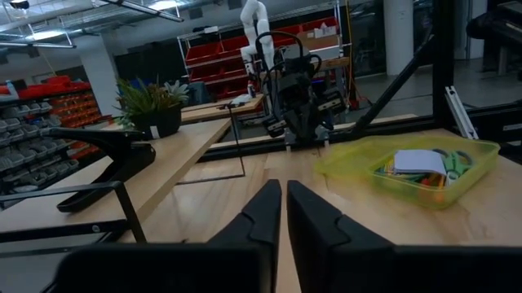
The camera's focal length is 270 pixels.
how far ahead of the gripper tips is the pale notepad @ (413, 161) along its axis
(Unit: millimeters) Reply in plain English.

Around 330 mm forward.

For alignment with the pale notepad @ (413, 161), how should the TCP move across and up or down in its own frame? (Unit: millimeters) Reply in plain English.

Shift 253 mm to the right and 122 mm down.

